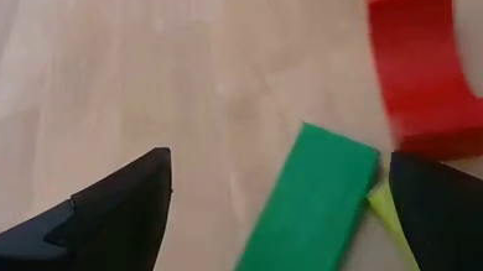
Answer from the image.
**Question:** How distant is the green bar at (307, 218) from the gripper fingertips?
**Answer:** 0.030 m

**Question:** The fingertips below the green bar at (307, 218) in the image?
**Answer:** no

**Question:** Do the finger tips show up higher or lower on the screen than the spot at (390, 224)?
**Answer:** higher

